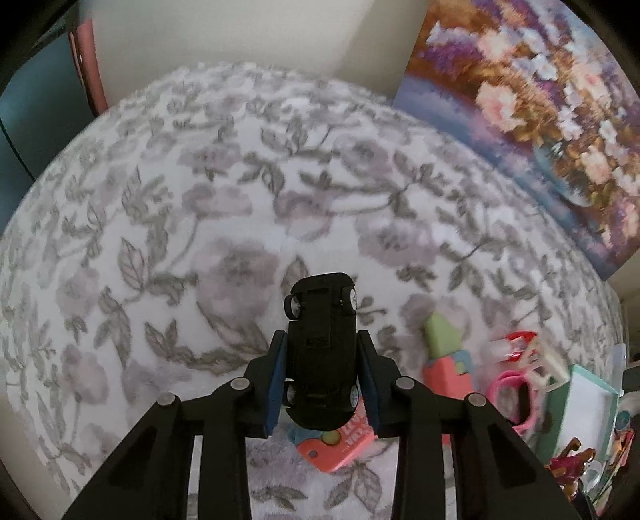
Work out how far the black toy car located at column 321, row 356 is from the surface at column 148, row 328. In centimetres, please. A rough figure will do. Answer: Around 14 cm.
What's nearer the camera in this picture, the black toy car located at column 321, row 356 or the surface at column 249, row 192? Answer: The black toy car located at column 321, row 356.
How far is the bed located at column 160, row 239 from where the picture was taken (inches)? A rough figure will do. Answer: Around 7 in.
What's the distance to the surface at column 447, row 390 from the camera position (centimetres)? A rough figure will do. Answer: Around 14 cm.
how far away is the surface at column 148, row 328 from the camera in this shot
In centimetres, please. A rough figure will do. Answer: Around 15 cm.
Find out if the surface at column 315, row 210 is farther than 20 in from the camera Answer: No.
